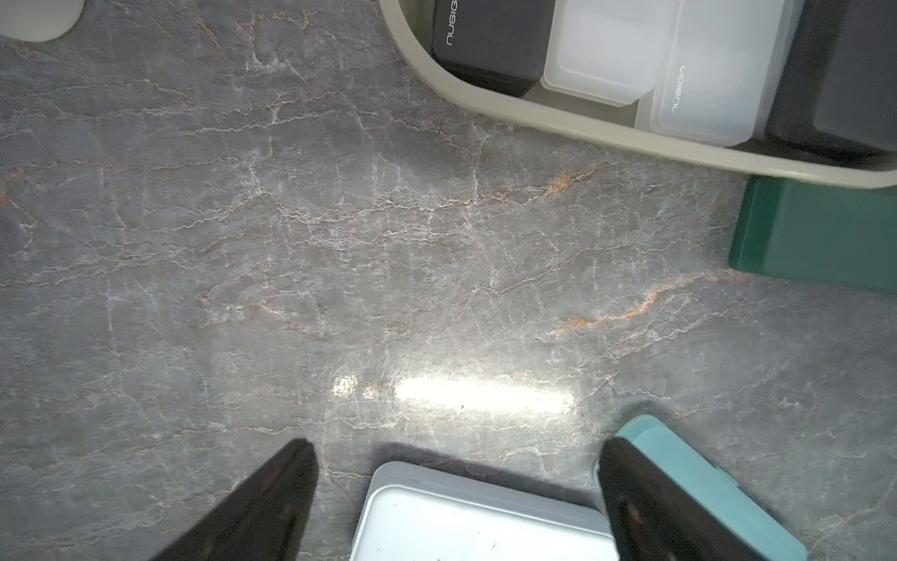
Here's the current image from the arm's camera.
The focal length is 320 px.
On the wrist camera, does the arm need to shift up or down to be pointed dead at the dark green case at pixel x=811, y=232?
Up, toward the dark green case.
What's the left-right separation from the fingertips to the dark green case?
Approximately 10.0 inches right.
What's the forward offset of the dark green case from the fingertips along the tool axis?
5.9 inches forward.
